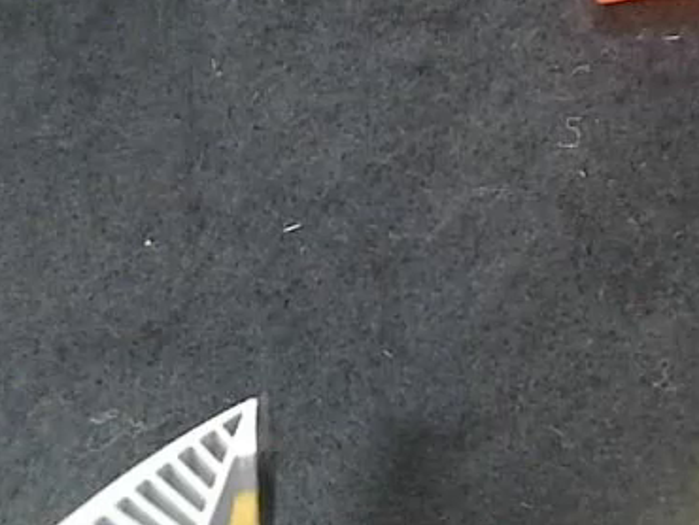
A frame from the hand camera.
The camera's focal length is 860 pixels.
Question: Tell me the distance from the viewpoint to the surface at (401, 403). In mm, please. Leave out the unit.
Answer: 148

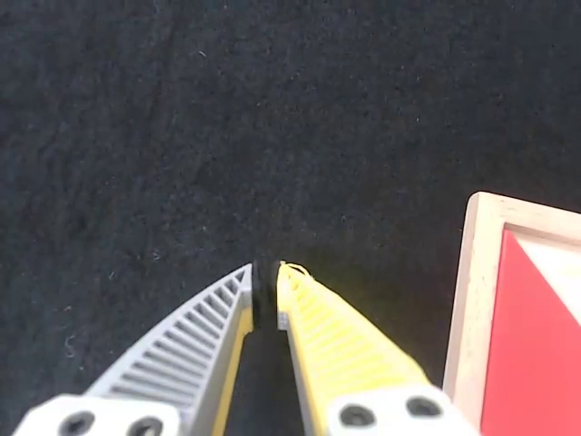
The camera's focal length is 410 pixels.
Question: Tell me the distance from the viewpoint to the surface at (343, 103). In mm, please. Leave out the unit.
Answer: 164

